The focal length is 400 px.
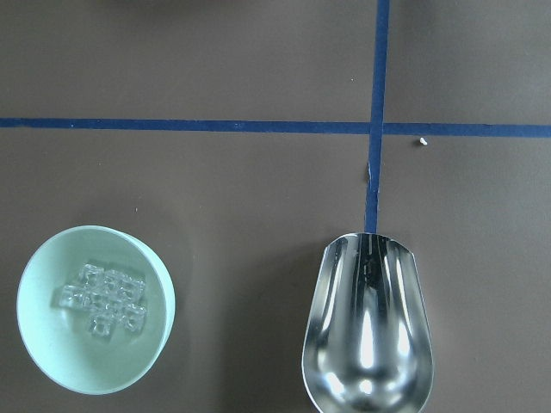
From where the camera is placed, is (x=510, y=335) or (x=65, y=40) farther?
(x=65, y=40)

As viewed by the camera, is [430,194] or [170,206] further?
[170,206]

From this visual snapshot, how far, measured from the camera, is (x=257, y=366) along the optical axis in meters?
0.353

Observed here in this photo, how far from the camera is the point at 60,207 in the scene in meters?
0.388

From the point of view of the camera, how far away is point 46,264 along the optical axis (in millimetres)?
350

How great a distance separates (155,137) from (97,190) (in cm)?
7.7

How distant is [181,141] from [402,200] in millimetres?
204

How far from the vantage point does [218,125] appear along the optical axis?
14.24 inches

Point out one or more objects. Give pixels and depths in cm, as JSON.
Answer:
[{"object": "metal scoop", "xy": [368, 335], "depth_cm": 30.9}, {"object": "bowl", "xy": [52, 344], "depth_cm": 35.0}]

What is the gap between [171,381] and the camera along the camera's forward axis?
366 millimetres

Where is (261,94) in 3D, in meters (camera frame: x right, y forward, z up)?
(-0.014, 0.355, 0.099)

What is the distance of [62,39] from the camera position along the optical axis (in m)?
0.390

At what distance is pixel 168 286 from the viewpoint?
343 mm

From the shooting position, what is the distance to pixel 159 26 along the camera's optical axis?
372mm

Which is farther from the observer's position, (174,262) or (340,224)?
(174,262)

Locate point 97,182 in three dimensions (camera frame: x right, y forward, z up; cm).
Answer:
(-17.2, 38.2, 2.1)

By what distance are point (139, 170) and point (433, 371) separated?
11.92 inches

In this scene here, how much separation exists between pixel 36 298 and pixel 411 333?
1.051 feet
